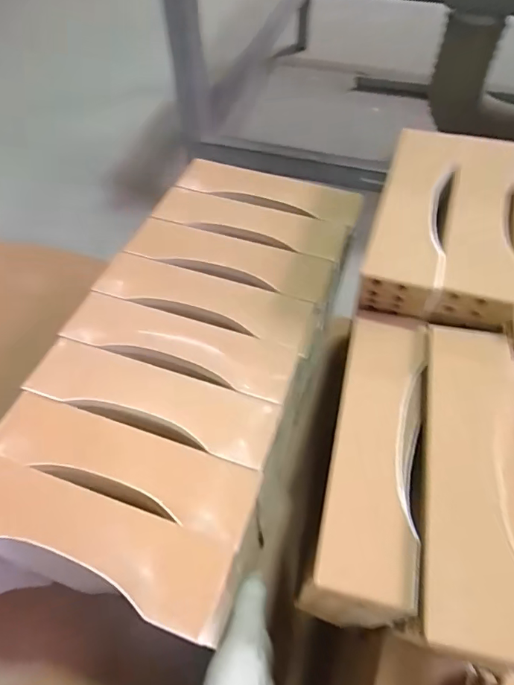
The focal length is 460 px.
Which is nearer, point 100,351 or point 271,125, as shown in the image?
point 100,351

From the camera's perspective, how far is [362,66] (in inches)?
54.21

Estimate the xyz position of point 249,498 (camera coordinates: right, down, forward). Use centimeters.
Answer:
(-0.5, 10.6, 31.0)

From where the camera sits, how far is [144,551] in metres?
0.277

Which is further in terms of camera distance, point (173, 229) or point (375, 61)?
point (375, 61)

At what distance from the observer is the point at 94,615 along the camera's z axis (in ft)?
1.566

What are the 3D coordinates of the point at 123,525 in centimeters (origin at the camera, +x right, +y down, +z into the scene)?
(-8.4, 11.5, 28.7)

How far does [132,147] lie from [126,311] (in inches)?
58.64

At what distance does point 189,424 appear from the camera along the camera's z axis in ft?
1.114

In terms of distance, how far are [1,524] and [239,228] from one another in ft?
1.052

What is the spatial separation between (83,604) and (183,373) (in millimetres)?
302

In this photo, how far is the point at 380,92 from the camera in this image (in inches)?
51.80

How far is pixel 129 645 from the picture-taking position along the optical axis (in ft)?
1.528

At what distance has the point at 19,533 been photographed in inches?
11.21

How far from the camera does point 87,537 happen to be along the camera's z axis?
0.282 m

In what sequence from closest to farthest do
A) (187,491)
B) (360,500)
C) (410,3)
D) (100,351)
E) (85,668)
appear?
(360,500)
(187,491)
(100,351)
(85,668)
(410,3)

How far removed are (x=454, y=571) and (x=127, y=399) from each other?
0.800ft

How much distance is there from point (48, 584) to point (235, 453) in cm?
29.6

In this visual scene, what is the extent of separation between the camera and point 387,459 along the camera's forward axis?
0.290 metres

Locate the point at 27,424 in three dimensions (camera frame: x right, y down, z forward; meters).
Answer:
(-0.171, 0.061, 0.340)

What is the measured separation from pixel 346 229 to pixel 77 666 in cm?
51.2

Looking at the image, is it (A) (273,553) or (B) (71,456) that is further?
(A) (273,553)

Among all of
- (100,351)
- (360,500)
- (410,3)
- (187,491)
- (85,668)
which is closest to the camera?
(360,500)
